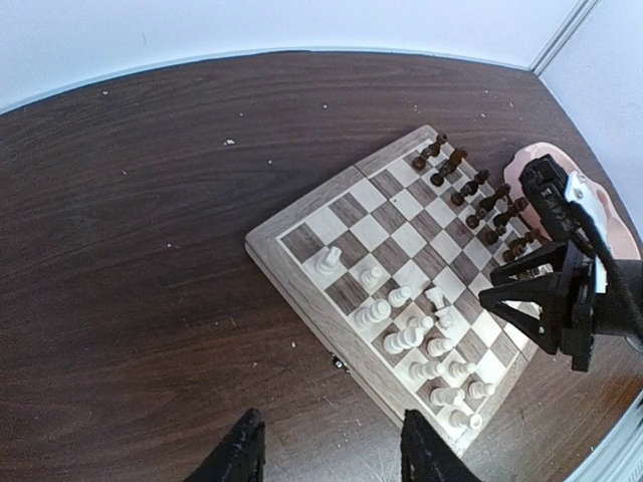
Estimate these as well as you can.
- Tell me which of the spot at pixel (x=295, y=210) and the spot at pixel (x=263, y=77) sits nearer to the lens.
(A) the spot at pixel (x=295, y=210)
(B) the spot at pixel (x=263, y=77)
- A
- Distance from camera: which is greater, the spot at pixel (x=376, y=38) or the spot at pixel (x=445, y=467)?
(A) the spot at pixel (x=376, y=38)
(B) the spot at pixel (x=445, y=467)
- A
- How far from the camera would you say the spot at pixel (x=414, y=122) is?
(A) 9.9 in
(B) 17.8 in
(C) 5.6 in
(D) 31.7 in
- B
- Compute the depth of the spot at pixel (x=268, y=219) in camera coordinates.
(A) 23.4 in
(B) 12.3 in
- B
- Under 20 in from the camera, the spot at pixel (x=335, y=302)?
(A) Yes
(B) No
- A
- Work out how far the spot at pixel (x=295, y=210) is from the spot at pixel (x=263, y=77).
(A) 14.5 in
(B) 9.3 in
- B
